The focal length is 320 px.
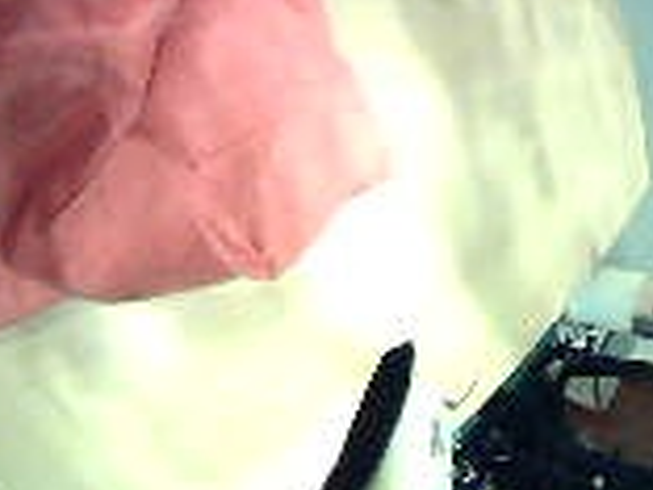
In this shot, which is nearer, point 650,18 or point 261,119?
point 261,119

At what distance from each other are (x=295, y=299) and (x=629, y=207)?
0.60 meters

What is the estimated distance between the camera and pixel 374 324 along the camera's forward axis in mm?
227

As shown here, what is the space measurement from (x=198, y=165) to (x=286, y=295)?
9.8 cm

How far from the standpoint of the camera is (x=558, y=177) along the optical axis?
289 mm

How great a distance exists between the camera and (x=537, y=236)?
28.7cm

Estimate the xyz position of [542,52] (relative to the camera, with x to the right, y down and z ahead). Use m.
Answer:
(0.227, -0.209, 0.248)

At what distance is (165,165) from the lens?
12.0cm

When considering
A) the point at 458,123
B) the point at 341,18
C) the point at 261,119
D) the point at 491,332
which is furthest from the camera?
the point at 491,332

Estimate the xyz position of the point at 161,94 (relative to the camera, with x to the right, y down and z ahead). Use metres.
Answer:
(-0.075, -0.060, 0.124)

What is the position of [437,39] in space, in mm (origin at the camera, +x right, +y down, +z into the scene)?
(79, -159, 202)

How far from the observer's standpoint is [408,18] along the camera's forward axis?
190mm

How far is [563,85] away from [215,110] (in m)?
0.37

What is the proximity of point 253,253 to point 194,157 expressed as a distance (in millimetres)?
48

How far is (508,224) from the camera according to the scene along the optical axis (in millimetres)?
265

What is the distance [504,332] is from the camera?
0.949 ft

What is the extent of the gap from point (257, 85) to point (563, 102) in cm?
35.1

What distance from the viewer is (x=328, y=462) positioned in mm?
234

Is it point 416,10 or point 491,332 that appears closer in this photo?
point 416,10

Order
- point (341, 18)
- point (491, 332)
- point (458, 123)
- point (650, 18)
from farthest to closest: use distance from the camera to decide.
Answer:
point (650, 18) → point (491, 332) → point (458, 123) → point (341, 18)

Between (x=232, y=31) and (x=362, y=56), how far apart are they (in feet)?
0.32

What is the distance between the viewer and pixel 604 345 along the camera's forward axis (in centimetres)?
85.5

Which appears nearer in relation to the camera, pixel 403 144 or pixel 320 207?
pixel 320 207
